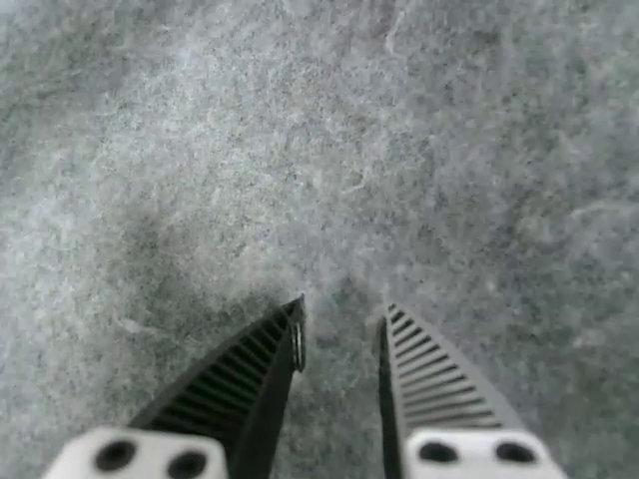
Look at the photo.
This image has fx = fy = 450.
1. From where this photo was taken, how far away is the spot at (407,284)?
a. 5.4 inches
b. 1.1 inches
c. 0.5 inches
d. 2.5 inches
a
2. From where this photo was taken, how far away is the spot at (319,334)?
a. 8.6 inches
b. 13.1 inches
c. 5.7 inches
c
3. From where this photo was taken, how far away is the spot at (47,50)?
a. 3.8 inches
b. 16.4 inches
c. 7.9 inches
c
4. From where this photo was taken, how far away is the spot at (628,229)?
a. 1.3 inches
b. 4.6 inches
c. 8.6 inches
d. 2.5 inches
b
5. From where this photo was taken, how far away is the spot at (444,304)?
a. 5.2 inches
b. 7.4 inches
a
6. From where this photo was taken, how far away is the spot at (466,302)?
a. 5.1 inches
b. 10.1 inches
a
